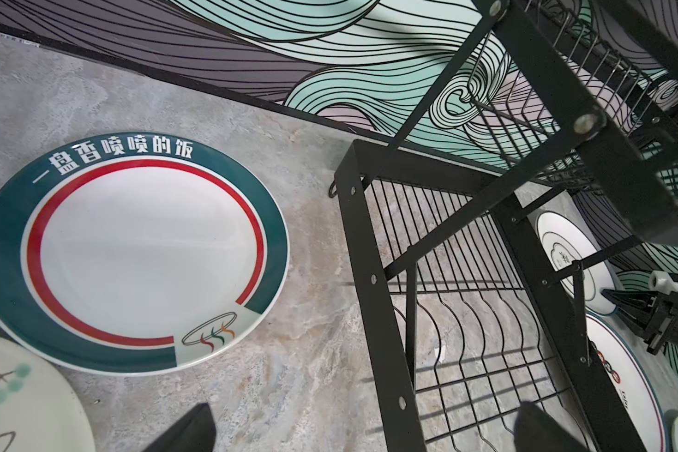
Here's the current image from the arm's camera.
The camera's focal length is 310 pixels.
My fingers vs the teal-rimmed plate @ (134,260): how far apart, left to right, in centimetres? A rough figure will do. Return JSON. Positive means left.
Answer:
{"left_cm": 18}
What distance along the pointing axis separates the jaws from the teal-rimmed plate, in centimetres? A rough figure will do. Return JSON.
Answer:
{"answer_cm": 15}
